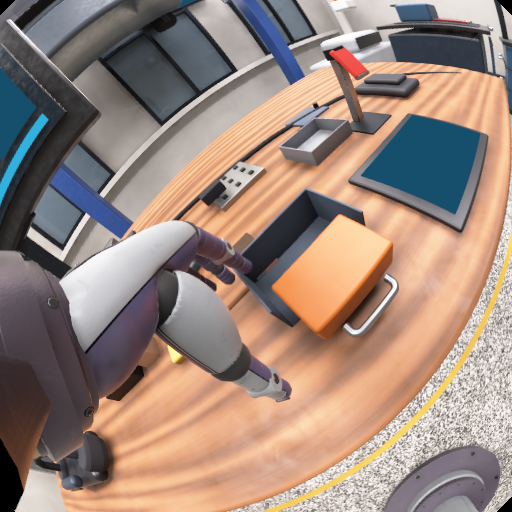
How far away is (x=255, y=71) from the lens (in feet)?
7.42

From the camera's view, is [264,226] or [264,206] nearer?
[264,226]

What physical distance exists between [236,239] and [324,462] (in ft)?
1.15

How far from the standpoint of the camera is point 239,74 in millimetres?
2085

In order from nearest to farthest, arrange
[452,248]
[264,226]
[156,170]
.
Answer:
1. [452,248]
2. [264,226]
3. [156,170]

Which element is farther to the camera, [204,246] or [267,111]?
[267,111]

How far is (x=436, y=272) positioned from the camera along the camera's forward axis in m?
0.17

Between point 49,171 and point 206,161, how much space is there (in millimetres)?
603

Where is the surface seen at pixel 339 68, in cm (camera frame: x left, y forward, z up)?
(-16.3, 27.6, 36.7)

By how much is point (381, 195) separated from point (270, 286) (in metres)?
0.20

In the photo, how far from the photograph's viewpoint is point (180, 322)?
75 millimetres

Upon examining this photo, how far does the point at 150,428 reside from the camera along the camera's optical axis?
0.24m

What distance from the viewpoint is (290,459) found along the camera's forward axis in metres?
0.14

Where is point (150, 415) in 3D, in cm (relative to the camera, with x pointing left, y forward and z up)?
(17.9, 25.6, -27.1)

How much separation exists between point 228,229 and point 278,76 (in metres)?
3.44

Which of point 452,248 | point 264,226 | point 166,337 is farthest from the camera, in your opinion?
point 264,226

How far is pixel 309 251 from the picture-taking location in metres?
0.20

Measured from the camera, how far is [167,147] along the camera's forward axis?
7.592ft

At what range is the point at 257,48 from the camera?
2047mm

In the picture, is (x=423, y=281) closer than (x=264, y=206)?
Yes

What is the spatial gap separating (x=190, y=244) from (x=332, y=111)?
0.58 meters

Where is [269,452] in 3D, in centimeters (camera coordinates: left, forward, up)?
(-1.5, 15.9, -21.2)

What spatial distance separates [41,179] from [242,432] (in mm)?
910
